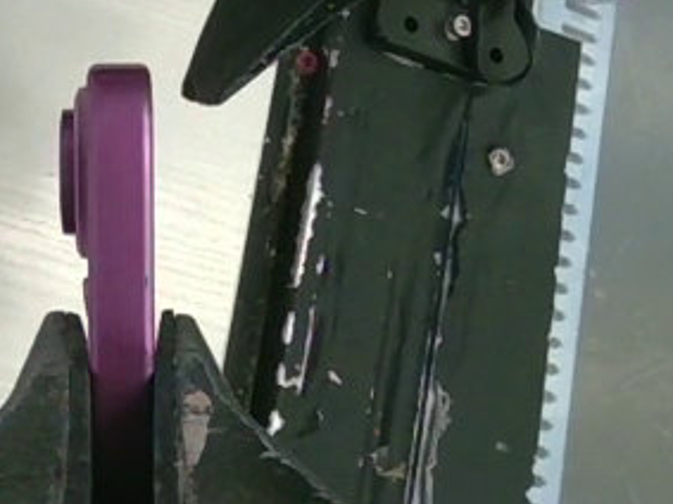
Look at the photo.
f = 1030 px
camera range to the spot at pixel (41, 238) ... 33 centimetres
lens-to-spot at pixel (331, 70) distance ... 39 centimetres
distance from camera to the spot at pixel (353, 388) ... 38 centimetres
the spot at pixel (550, 295) range from camera ... 43 centimetres
camera depth of the spot at pixel (491, 250) ... 42 centimetres
the spot at pixel (315, 53) camera range ... 39 centimetres
camera-to-spot at pixel (424, 317) distance ... 40 centimetres
